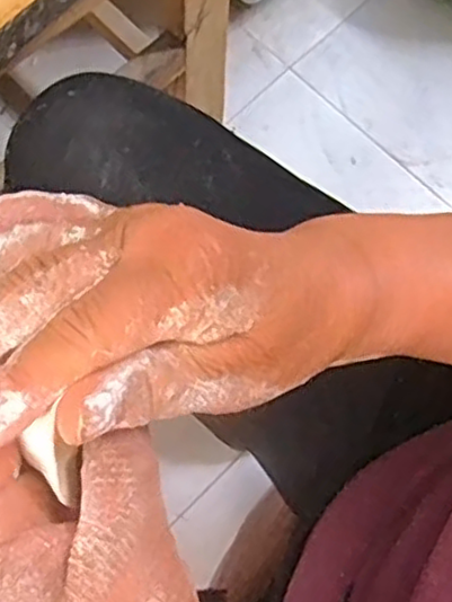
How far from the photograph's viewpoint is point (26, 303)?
21.4 cm

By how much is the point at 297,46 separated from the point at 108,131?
24.33 inches

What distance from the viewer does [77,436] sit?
0.21 metres

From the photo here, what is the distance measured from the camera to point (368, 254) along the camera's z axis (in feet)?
0.94

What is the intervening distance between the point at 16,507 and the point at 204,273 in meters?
0.09

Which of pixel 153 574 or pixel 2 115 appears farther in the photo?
pixel 2 115

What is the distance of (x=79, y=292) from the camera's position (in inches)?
8.70

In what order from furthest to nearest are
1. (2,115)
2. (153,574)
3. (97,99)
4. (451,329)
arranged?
(2,115) → (97,99) → (451,329) → (153,574)

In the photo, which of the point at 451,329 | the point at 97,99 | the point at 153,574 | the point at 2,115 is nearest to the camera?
the point at 153,574

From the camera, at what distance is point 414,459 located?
38.2 centimetres

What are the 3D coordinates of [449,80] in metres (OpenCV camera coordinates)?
(0.271, -0.271, 0.948)

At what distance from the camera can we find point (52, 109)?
41.5cm

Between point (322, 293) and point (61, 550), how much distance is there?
0.379ft

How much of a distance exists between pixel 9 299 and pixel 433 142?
2.609 feet

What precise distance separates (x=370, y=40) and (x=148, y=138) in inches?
25.24

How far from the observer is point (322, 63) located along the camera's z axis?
0.95 meters

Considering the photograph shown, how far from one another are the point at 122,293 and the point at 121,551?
0.239 ft

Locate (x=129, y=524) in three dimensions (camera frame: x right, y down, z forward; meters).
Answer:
(-0.028, 0.064, 0.215)

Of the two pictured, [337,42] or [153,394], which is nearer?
[153,394]

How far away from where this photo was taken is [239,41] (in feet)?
3.11

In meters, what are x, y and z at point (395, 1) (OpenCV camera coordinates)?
(0.214, -0.383, 0.978)

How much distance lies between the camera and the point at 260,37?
0.96 m

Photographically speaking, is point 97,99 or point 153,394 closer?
point 153,394
